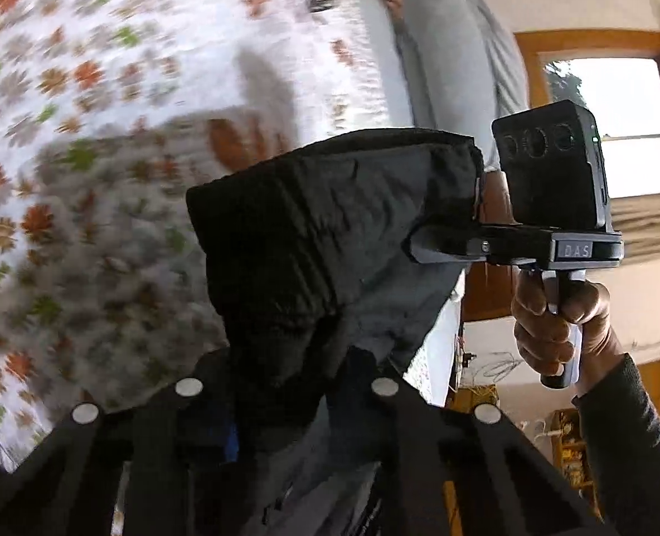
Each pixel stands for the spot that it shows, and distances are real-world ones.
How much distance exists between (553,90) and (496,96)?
3.658ft

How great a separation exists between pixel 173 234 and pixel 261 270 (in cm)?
6.7

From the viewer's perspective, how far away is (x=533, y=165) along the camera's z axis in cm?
18.9

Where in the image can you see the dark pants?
(329, 237)

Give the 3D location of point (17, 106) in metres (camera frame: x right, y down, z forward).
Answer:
(-0.113, -0.058, 0.074)

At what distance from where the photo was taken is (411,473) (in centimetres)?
5.8

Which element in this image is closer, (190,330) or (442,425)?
(442,425)

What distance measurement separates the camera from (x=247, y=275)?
10.6cm

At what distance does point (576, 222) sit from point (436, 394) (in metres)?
1.064

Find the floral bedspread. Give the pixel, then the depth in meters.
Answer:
[33,97], 0.079 meters

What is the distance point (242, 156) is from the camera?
195 mm

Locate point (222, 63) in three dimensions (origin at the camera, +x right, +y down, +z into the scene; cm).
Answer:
(-6.3, -12.5, 17.4)

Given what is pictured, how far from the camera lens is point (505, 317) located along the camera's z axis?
85.58 inches

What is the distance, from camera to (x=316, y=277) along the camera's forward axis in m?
0.106

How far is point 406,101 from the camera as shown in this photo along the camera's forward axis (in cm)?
97.3

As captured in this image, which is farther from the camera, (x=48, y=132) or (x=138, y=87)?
(x=138, y=87)

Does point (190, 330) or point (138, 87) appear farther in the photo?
point (190, 330)

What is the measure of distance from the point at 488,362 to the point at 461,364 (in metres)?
0.314

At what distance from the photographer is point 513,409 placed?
2.445 m
